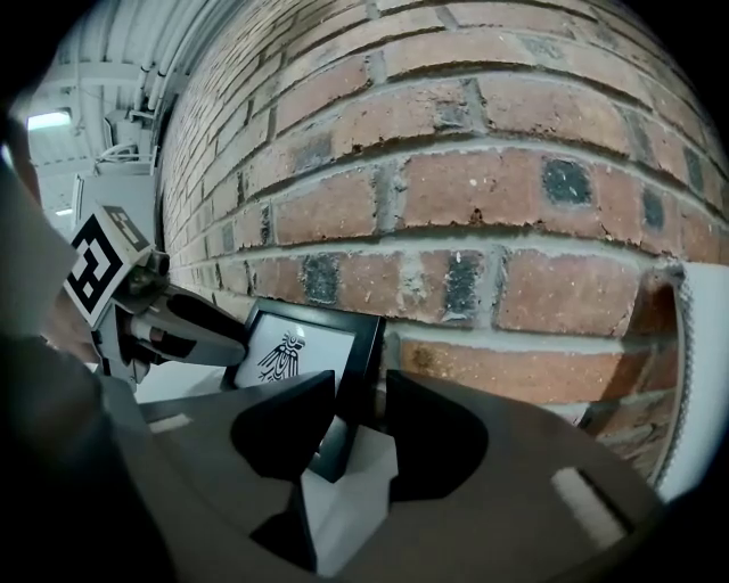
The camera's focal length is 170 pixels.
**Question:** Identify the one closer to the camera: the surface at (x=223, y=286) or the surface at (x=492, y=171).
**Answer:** The surface at (x=492, y=171)

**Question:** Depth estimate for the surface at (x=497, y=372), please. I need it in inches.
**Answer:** 3.6 inches

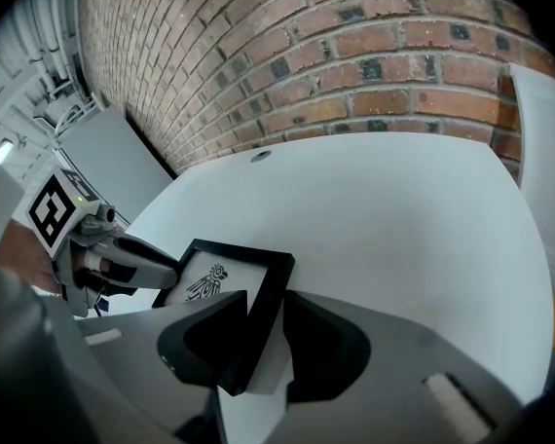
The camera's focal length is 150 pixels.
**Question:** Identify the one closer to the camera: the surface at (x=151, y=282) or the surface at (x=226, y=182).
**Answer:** The surface at (x=151, y=282)

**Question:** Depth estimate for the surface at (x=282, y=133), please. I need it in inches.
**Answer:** 14.6 inches

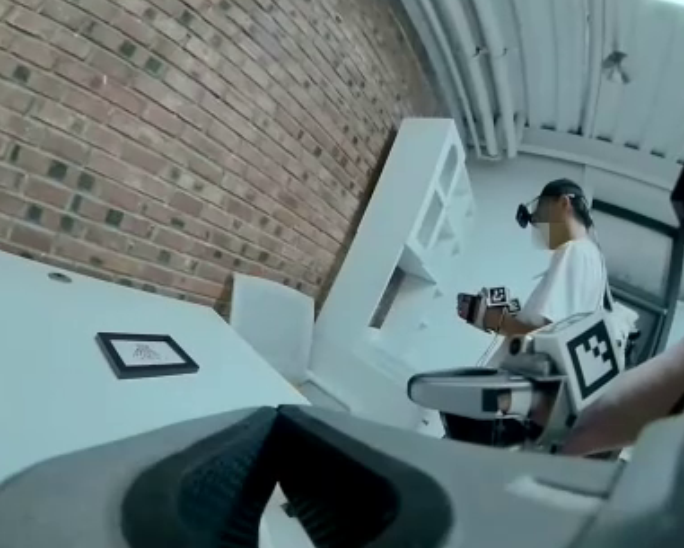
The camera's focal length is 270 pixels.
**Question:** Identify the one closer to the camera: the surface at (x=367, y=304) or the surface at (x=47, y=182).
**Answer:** The surface at (x=47, y=182)

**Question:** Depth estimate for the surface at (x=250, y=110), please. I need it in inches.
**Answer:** 29.5 inches

